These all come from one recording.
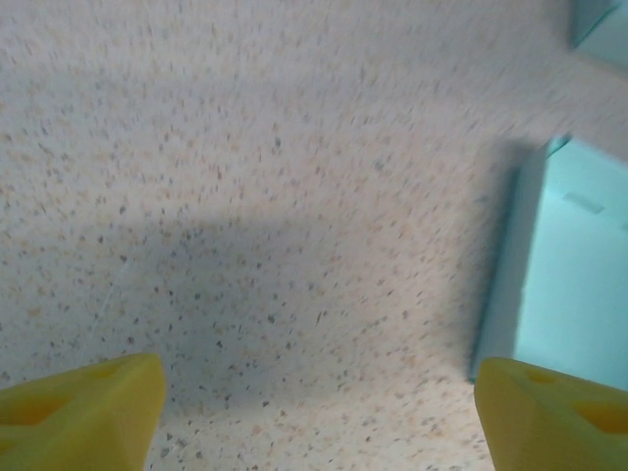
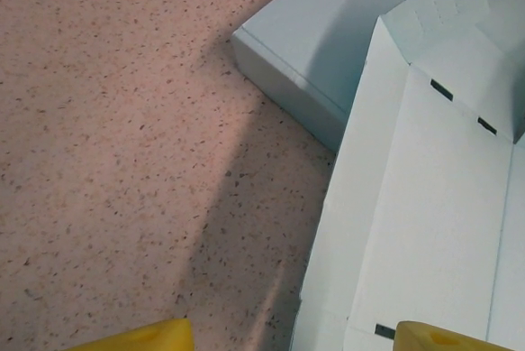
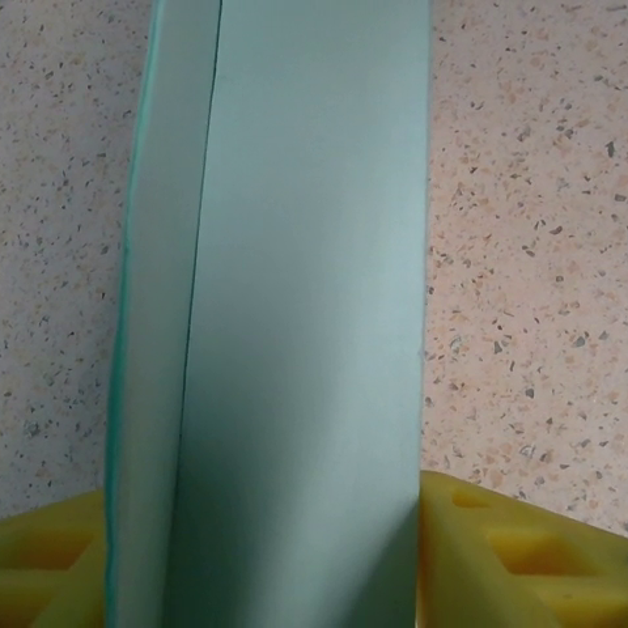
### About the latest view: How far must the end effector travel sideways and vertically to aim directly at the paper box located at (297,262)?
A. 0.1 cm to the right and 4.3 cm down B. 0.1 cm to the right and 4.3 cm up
B

